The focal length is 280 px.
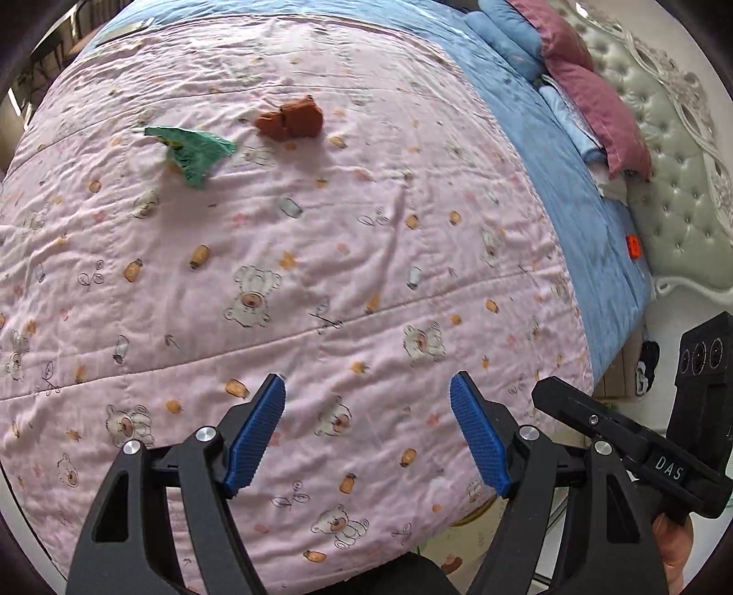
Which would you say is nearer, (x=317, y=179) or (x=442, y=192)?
(x=317, y=179)

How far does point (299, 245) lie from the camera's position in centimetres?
27.1

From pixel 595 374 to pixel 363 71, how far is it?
78.6cm

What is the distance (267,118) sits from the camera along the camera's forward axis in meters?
0.26

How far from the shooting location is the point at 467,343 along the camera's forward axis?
32.6 cm

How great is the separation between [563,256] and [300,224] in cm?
52.9

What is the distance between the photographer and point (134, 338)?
0.626 feet

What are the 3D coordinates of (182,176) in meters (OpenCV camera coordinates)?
(-0.200, -0.140, 0.233)

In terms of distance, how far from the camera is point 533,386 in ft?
1.18

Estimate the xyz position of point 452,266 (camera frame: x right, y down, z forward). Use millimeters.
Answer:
(106, -50, 339)

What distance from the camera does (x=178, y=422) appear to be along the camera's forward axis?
19.4 cm

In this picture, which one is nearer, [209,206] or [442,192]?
[209,206]

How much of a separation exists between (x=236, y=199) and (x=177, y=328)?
0.14m

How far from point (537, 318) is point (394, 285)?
255 millimetres

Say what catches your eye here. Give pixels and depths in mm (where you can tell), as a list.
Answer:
- crumpled brown-orange wrapper [291, 120]: 269 mm
- padded headboard [678, 174]
- small orange scrap [633, 246]
- pink bear-print quilt [321, 284]: 273 mm
- crumpled green wrapper [195, 151]: 211 mm

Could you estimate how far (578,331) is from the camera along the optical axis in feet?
1.44

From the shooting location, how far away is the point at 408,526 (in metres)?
0.25

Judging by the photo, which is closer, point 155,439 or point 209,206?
point 155,439
